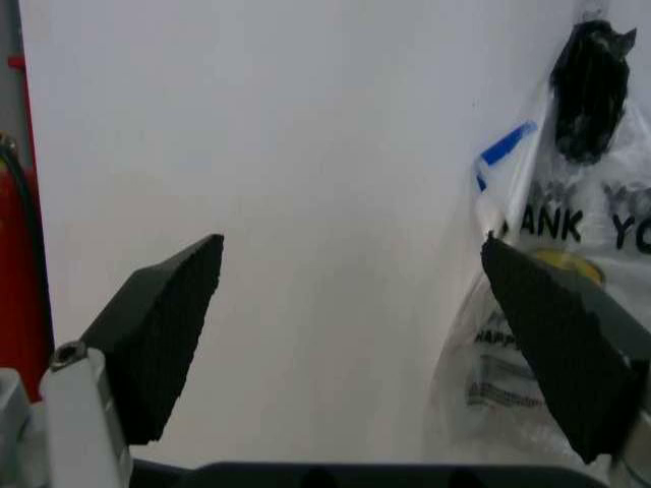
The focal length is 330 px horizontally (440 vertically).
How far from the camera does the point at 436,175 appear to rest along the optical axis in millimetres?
463

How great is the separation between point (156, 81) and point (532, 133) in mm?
505

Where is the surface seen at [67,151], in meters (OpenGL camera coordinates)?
(-0.400, 0.109, -0.509)

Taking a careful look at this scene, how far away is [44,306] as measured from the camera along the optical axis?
568mm

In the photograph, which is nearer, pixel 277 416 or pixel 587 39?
pixel 587 39

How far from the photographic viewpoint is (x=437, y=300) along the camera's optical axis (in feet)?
1.613

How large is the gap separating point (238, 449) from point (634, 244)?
614 millimetres

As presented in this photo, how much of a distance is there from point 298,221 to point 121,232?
286 mm

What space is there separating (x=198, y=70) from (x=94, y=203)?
0.236 metres

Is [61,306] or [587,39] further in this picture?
[61,306]

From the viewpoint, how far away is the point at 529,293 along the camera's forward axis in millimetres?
102

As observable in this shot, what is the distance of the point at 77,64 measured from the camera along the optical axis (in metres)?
0.485

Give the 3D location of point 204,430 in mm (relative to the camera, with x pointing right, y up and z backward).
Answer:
(-206, -239, -567)

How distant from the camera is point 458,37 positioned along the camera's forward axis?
432mm

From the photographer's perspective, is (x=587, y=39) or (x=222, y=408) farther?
(x=222, y=408)

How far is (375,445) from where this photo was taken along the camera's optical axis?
0.543 metres

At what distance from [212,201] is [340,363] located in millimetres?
273

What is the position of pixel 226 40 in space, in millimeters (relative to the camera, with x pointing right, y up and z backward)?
(-137, 215, -459)

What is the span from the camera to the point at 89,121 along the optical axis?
0.497 meters

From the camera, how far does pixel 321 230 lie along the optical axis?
0.491m

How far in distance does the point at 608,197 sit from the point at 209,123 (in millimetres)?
538
